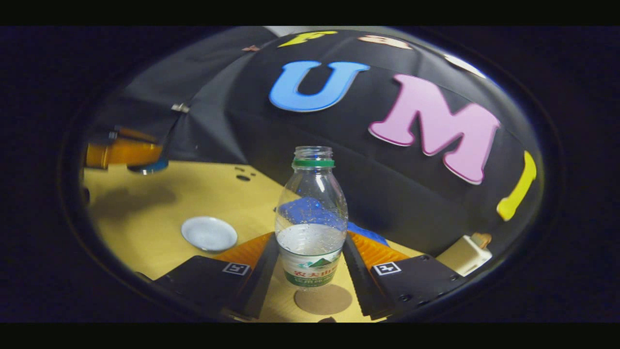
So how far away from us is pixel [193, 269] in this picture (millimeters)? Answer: about 63 millimeters
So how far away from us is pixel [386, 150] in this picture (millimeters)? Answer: about 465 millimeters
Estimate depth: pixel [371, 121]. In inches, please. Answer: about 18.5 inches
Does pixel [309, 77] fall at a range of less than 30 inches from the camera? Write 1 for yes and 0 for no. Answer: 1
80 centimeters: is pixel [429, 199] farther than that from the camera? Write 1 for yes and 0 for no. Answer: 0
